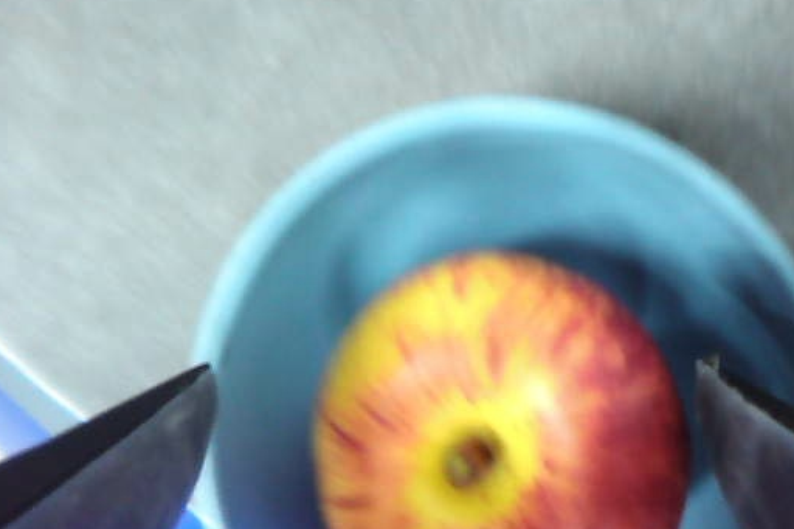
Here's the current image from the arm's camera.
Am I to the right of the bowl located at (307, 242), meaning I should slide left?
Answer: Yes.
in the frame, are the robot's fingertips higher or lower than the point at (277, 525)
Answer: Higher.
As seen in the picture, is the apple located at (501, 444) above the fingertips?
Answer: No.
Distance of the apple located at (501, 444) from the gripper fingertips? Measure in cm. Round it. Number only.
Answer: 2
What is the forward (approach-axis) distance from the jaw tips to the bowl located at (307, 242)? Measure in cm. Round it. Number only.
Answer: 2
